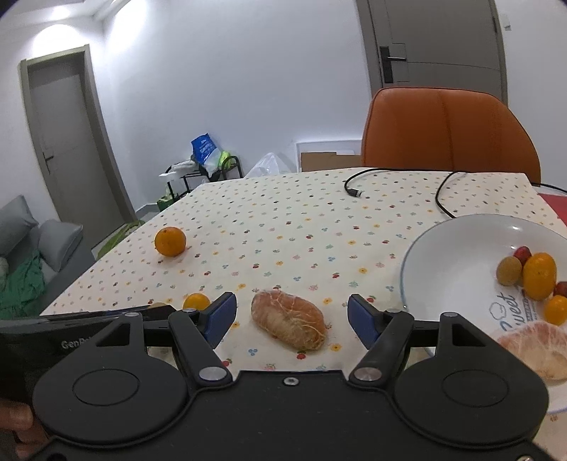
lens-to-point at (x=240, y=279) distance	0.27 m
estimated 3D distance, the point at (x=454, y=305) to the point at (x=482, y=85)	1.62 m
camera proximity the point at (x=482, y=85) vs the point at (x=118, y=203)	The point at (x=482, y=85)
